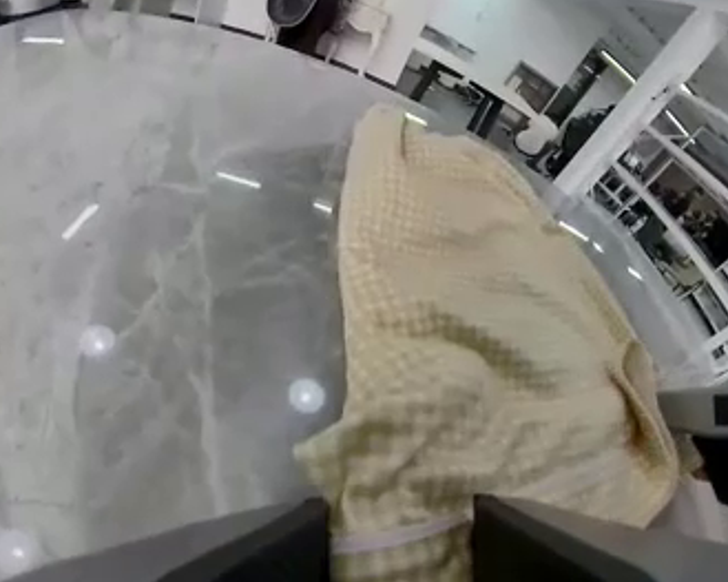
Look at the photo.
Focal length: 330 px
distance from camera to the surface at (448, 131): 45.1 cm
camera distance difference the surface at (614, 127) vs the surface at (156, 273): 218.1 cm
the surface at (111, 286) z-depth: 12.7 cm
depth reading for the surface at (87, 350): 10.6 cm
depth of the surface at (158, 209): 16.5 cm
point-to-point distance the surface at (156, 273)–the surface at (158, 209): 4.7 cm
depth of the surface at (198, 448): 9.9 cm
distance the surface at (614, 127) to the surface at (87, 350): 345.8 cm
